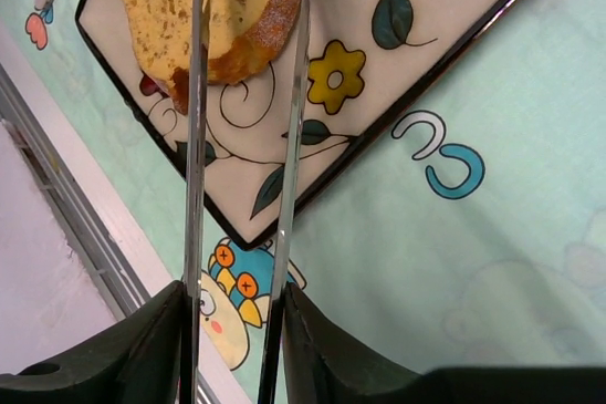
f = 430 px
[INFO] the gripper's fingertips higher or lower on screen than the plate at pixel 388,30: lower
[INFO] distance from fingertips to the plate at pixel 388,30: 0.142 metres
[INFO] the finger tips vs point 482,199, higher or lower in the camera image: lower
